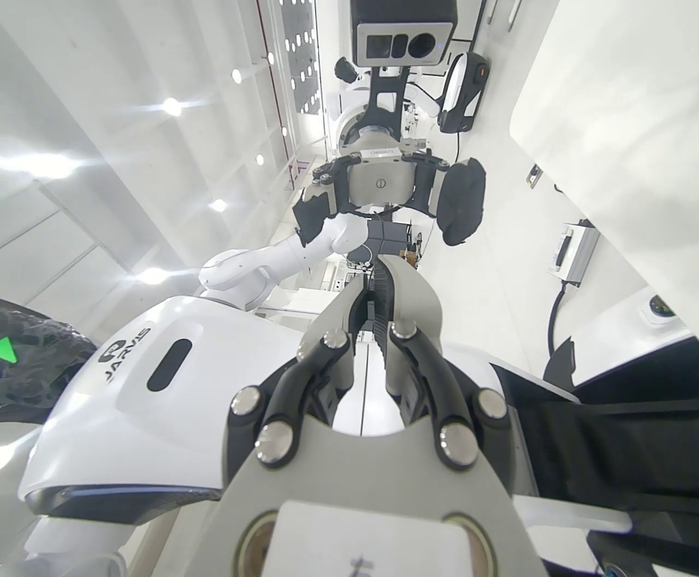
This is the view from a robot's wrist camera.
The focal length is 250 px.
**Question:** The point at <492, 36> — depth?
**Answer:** Roughly 236.9cm from the viewpoint.

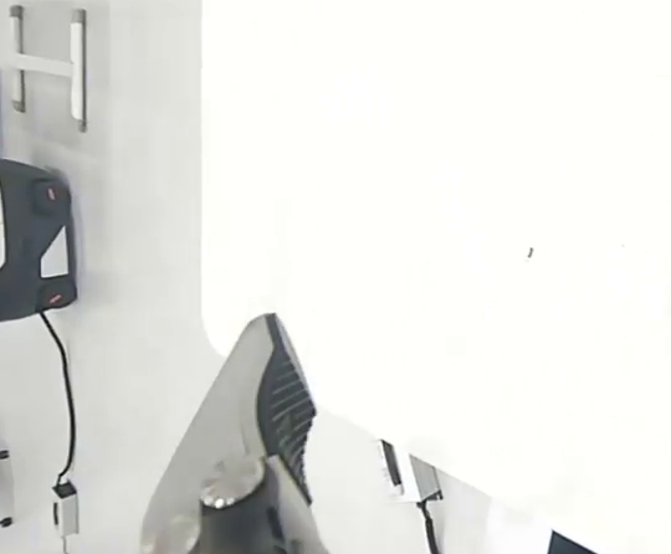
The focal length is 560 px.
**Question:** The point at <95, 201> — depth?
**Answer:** Roughly 297.4cm from the viewpoint.

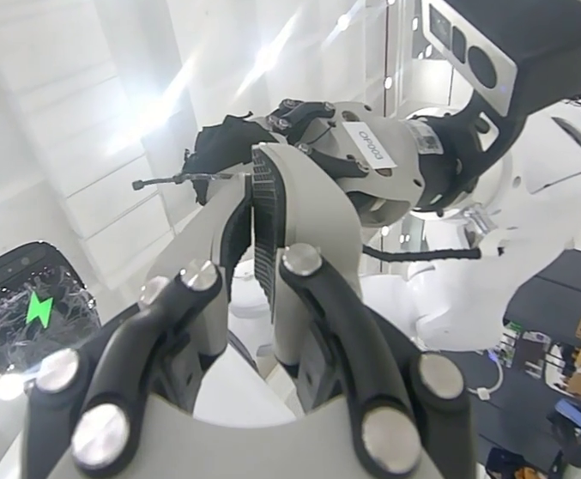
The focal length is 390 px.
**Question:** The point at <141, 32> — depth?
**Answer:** Roughly 408.2cm from the viewpoint.

